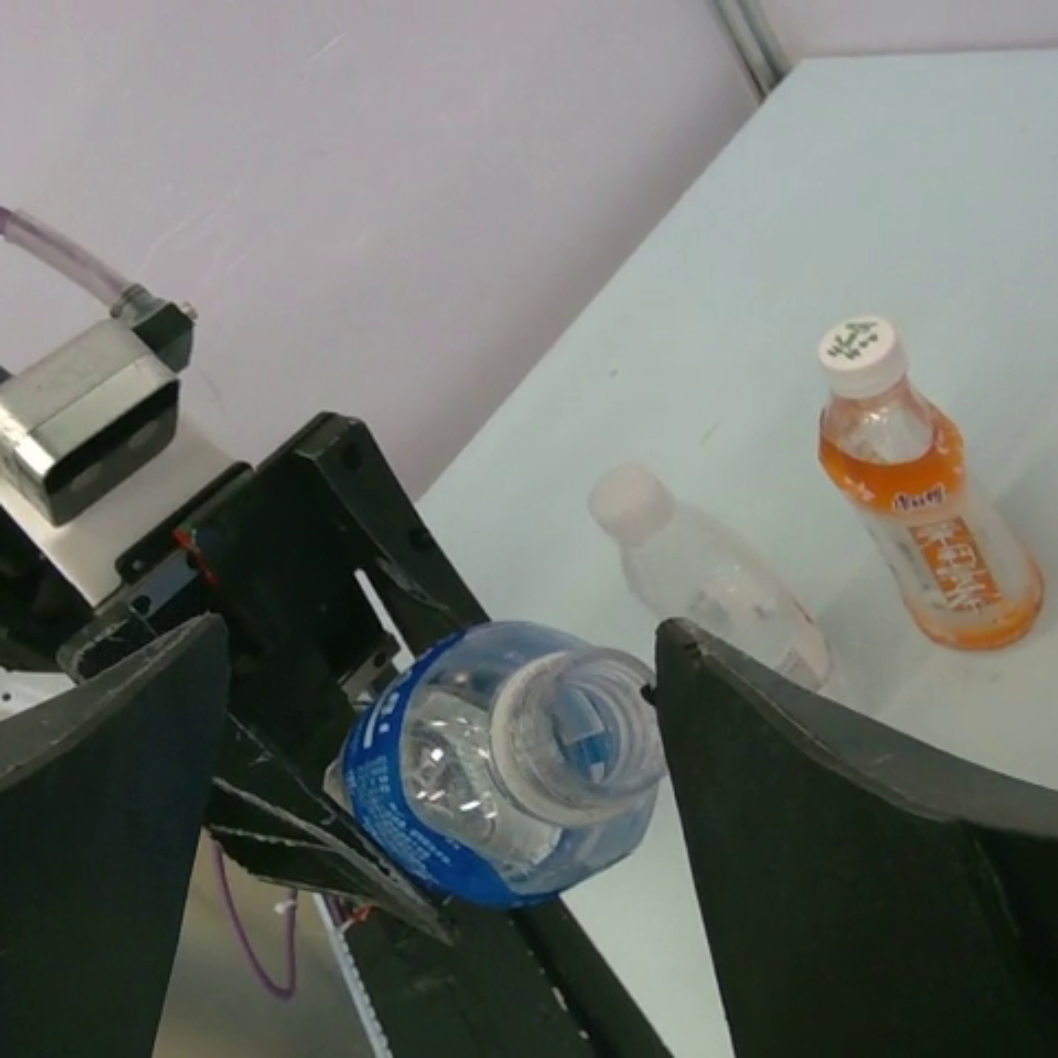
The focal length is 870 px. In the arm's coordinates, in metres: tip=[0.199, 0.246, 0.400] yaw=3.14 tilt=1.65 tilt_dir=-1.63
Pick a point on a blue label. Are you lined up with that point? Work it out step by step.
Blue label: pixel (439, 860)
Where the gripper would land if lowered vertically: (512, 688)
Offset right in the image ~ -0.037 m
Offset up in the image ~ -0.015 m
Image right, in the arm's axes = (cos(yaw), sin(yaw)) = (cos(3.14), sin(3.14)) = (-1.000, 0.002)
Image up, in the arm's axes = (-sin(yaw), cos(yaw)) = (-0.002, -1.000)
Move = offset right * image right + offset up * image up = -0.037 * (-1.000, 0.002) + (-0.015) * (-0.002, -1.000) = (0.037, 0.015) m
New position = tip + move = (0.199, 0.246) + (0.037, 0.015) = (0.236, 0.261) m
Length of the move = sqrt(0.037**2 + 0.015**2) = 0.040 m
Lined up (within 0.02 m)? 0.040 >= 0.02, so no
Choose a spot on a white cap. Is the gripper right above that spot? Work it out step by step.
White cap: pixel (860, 353)
Where the gripper would land if lowered vertically: (512, 688)
Offset right in the image ~ 0.084 m
Offset up in the image ~ 0.187 m
Image right, in the arm's axes = (cos(yaw), sin(yaw)) = (cos(3.14), sin(3.14)) = (-1.000, 0.002)
Image up, in the arm's axes = (-sin(yaw), cos(yaw)) = (-0.002, -1.000)
Move = offset right * image right + offset up * image up = 0.084 * (-1.000, 0.002) + 0.187 * (-0.002, -1.000) = (-0.084, -0.187) m
New position = tip + move = (0.199, 0.246) + (-0.084, -0.187) = (0.115, 0.059) m
Length of the move = sqrt((-0.084)**2 + (-0.187)**2) = 0.205 m
Lined up (within 0.02 m)? 0.205 >= 0.02, so no
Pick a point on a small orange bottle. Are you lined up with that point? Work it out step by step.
Small orange bottle: pixel (889, 450)
Where the gripper would land if lowered vertically: (512, 688)
Offset right in the image ~ 0.077 m
Offset up in the image ~ 0.175 m
Image right, in the arm's axes = (cos(yaw), sin(yaw)) = (cos(3.14), sin(3.14)) = (-1.000, 0.002)
Image up, in the arm's axes = (-sin(yaw), cos(yaw)) = (-0.002, -1.000)
Move = offset right * image right + offset up * image up = 0.077 * (-1.000, 0.002) + 0.175 * (-0.002, -1.000) = (-0.077, -0.175) m
New position = tip + move = (0.199, 0.246) + (-0.077, -0.175) = (0.122, 0.071) m
Length of the move = sqrt((-0.077)**2 + (-0.175)**2) = 0.191 m
Lined up (within 0.02 m)? 0.191 >= 0.02, so no
